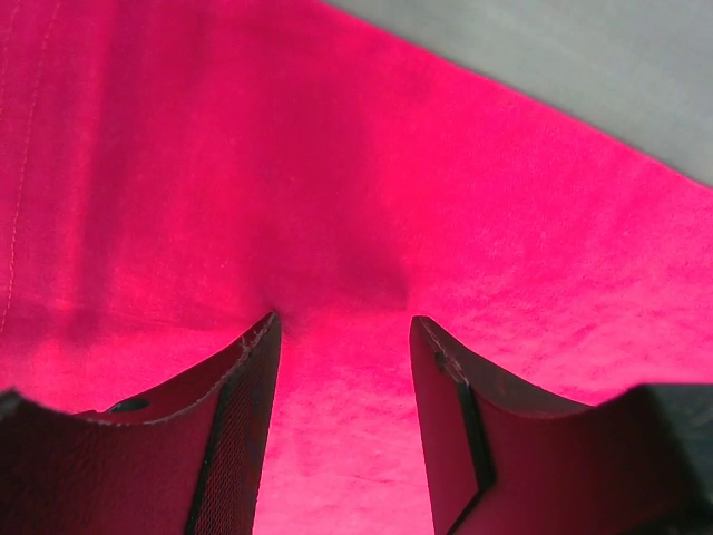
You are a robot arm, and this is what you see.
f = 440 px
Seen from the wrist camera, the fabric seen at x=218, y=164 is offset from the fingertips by 3.6 centimeters to the left.
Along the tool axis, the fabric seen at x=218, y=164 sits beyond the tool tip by 2.3 centimeters.
